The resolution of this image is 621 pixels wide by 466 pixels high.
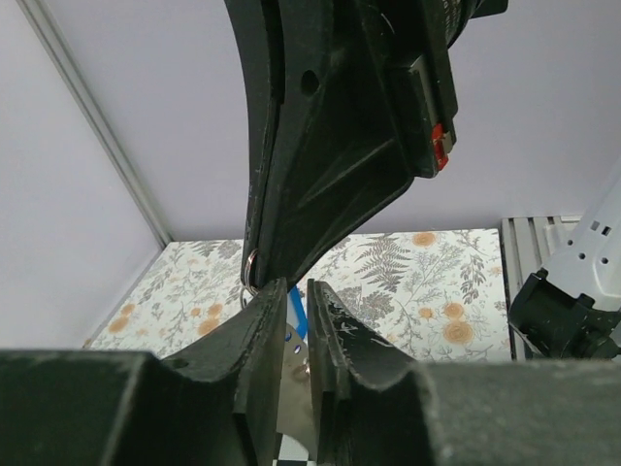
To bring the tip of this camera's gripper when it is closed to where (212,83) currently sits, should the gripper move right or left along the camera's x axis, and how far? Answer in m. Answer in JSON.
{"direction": "left", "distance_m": 0.165}

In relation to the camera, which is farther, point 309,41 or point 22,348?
point 22,348

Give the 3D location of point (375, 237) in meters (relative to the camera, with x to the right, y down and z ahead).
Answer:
(0.121, 0.008, 0.793)

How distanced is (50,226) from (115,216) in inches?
5.96

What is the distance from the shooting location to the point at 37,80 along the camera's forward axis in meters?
0.713

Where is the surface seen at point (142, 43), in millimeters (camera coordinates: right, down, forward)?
(-289, -325, 705)

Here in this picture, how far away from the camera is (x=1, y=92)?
65.4 centimetres

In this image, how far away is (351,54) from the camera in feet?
0.455

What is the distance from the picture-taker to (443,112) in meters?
0.159

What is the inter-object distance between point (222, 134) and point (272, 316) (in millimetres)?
714

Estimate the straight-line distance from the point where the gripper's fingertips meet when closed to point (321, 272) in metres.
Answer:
0.605

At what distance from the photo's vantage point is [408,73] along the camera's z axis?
14.2cm

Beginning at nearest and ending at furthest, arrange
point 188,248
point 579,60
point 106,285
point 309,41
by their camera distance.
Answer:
1. point 309,41
2. point 579,60
3. point 106,285
4. point 188,248

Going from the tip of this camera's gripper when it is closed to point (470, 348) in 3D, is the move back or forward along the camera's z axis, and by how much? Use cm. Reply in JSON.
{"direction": "forward", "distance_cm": 40.5}

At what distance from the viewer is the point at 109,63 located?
74.4cm

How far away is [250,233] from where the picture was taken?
15.6cm

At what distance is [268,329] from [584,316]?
0.379 m

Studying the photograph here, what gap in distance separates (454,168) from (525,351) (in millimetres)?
314

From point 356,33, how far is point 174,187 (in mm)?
822

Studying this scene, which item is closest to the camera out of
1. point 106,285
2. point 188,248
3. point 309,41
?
point 309,41

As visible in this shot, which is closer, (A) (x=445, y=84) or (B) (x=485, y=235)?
(A) (x=445, y=84)

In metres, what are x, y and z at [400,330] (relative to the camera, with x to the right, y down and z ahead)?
(0.129, 0.141, 0.607)

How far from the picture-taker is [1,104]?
0.653 m

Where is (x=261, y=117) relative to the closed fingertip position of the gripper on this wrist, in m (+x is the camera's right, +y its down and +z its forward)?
(-0.011, -0.062, 0.001)

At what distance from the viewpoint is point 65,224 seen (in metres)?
0.756

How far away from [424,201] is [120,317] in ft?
2.024
